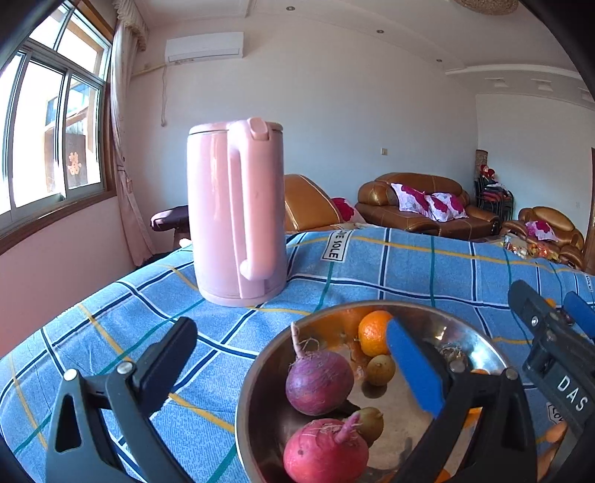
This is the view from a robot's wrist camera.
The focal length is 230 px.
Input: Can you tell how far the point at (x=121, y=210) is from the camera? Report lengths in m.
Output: 1.57 m
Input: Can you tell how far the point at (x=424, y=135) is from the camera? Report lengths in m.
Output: 2.52 m
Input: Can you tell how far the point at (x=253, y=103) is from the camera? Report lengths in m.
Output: 1.91 m
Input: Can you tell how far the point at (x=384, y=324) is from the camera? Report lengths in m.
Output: 0.18 m
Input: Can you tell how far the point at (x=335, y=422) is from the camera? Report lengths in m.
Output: 0.10 m
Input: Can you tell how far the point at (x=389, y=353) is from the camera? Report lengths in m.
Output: 0.18 m
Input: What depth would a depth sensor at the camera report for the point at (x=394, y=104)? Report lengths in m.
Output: 2.27 m
